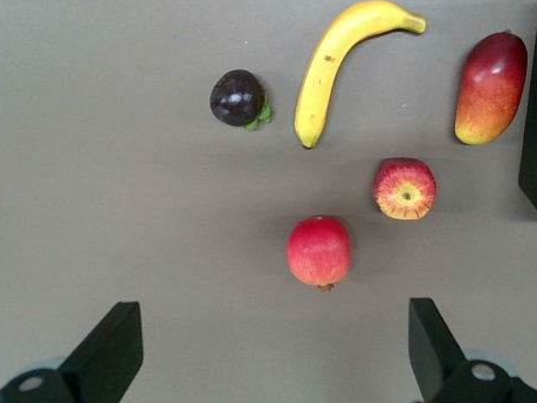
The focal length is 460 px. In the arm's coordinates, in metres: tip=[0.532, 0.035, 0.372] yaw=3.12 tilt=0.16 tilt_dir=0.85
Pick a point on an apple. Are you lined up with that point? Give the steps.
Apple: at (405, 186)
Going straight down, the gripper lands at: (330, 124)
Offset right in the picture ~ 0.080 m
Offset up in the picture ~ -0.053 m
Picture right, in the arm's axes = (cos(yaw), sin(yaw)) = (cos(3.12), sin(3.12)) = (-1.000, 0.022)
Picture up, in the arm's axes = (-sin(yaw), cos(yaw)) = (-0.022, -1.000)
Move = offset right * picture right + offset up * picture up = 0.080 * (-1.000, 0.022) + (-0.053) * (-0.022, -1.000) = (-0.079, 0.055) m
New position = tip + move = (0.532, 0.035) + (-0.079, 0.055) = (0.453, 0.090) m
Length of the move = sqrt((-0.079)**2 + 0.055**2) = 0.096 m
Lined up (within 0.02 m)? 0.096 >= 0.02, so no
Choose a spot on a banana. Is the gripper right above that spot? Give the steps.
Banana: at (371, 16)
Going straight down, the gripper lands at: (330, 124)
Offset right in the picture ~ 0.044 m
Offset up in the picture ~ 0.120 m
Picture right, in the arm's axes = (cos(yaw), sin(yaw)) = (cos(3.12), sin(3.12)) = (-1.000, 0.022)
Picture up, in the arm's axes = (-sin(yaw), cos(yaw)) = (-0.022, -1.000)
Move = offset right * picture right + offset up * picture up = 0.044 * (-1.000, 0.022) + 0.120 * (-0.022, -1.000) = (-0.047, -0.119) m
New position = tip + move = (0.532, 0.035) + (-0.047, -0.119) = (0.485, -0.084) m
Length of the move = sqrt((-0.047)**2 + (-0.119)**2) = 0.128 m
Lined up (within 0.02 m)? 0.128 >= 0.02, so no
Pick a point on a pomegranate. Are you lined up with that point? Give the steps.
Pomegranate: at (319, 239)
Going straight down, the gripper lands at: (330, 124)
Offset right in the picture ~ -0.009 m
Offset up in the picture ~ -0.118 m
Picture right, in the arm's axes = (cos(yaw), sin(yaw)) = (cos(3.12), sin(3.12)) = (-1.000, 0.022)
Picture up, in the arm's axes = (-sin(yaw), cos(yaw)) = (-0.022, -1.000)
Move = offset right * picture right + offset up * picture up = -0.009 * (-1.000, 0.022) + (-0.118) * (-0.022, -1.000) = (0.012, 0.118) m
New position = tip + move = (0.532, 0.035) + (0.012, 0.118) = (0.544, 0.153) m
Length of the move = sqrt(0.012**2 + 0.118**2) = 0.119 m
Lined up (within 0.02 m)? 0.119 >= 0.02, so no
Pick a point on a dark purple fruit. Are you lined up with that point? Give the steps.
Dark purple fruit: at (239, 97)
Going straight down, the gripper lands at: (330, 124)
Offset right in the picture ~ -0.094 m
Offset up in the picture ~ 0.039 m
Picture right, in the arm's axes = (cos(yaw), sin(yaw)) = (cos(3.12), sin(3.12)) = (-1.000, 0.022)
Picture up, in the arm's axes = (-sin(yaw), cos(yaw)) = (-0.022, -1.000)
Move = offset right * picture right + offset up * picture up = -0.094 * (-1.000, 0.022) + 0.039 * (-0.022, -1.000) = (0.093, -0.041) m
New position = tip + move = (0.532, 0.035) + (0.093, -0.041) = (0.625, -0.006) m
Length of the move = sqrt(0.093**2 + (-0.041)**2) = 0.102 m
Lined up (within 0.02 m)? 0.102 >= 0.02, so no
